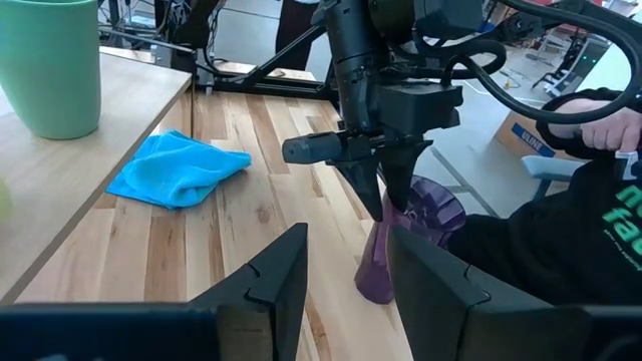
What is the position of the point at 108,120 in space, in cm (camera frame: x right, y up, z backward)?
(-22.9, 6.7, -34.4)

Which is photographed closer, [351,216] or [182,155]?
[182,155]

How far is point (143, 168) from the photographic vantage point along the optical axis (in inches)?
18.22

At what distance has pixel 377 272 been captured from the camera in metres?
0.405

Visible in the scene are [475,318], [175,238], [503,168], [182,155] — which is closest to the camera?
[475,318]

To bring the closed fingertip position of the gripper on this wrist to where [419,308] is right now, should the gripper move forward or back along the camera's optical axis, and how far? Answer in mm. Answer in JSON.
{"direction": "back", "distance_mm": 30}

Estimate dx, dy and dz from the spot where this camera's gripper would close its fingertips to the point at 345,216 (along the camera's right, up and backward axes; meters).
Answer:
(0.027, -0.036, -0.439)

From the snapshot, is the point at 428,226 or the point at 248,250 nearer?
the point at 428,226

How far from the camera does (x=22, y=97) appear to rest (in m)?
0.267

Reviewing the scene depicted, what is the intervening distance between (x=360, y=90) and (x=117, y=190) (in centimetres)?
37.0

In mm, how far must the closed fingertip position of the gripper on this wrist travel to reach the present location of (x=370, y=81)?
222

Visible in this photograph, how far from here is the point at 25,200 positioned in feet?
0.802

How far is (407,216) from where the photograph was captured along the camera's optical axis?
0.346 meters

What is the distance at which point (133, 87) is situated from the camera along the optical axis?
407mm

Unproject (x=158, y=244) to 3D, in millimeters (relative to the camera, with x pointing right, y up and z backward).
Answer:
(-210, -78, -413)

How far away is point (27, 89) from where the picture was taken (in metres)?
0.261

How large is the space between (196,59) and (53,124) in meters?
0.494

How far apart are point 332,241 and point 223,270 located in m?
0.166

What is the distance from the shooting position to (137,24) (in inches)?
103.12

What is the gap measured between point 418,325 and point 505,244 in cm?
73.6

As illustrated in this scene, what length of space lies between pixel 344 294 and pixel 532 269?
1.438ft

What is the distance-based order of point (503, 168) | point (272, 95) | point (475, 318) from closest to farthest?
point (475, 318), point (272, 95), point (503, 168)

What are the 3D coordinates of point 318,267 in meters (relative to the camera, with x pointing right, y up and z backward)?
(-0.007, -0.117, -0.454)

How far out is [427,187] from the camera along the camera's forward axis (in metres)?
0.353

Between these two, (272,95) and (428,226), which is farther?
(272,95)

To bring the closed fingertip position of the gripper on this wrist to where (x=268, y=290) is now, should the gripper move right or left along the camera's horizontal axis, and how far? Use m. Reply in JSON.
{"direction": "left", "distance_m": 0.021}

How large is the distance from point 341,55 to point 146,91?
0.262 metres
